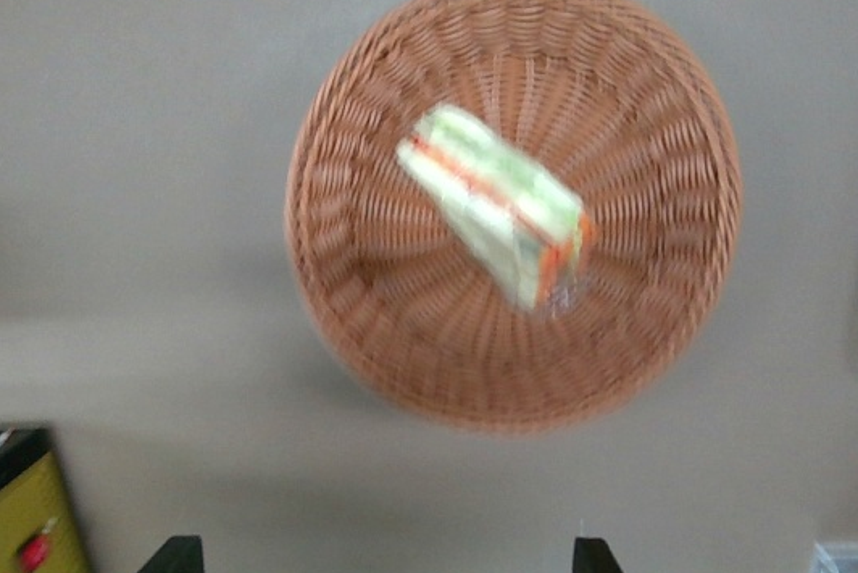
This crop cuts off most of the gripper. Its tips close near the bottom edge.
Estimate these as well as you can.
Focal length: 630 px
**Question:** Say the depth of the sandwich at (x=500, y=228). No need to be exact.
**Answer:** 351 millimeters

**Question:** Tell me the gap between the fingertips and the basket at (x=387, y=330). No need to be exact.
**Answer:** 309 millimeters

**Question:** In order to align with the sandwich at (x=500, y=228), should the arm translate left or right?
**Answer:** Right

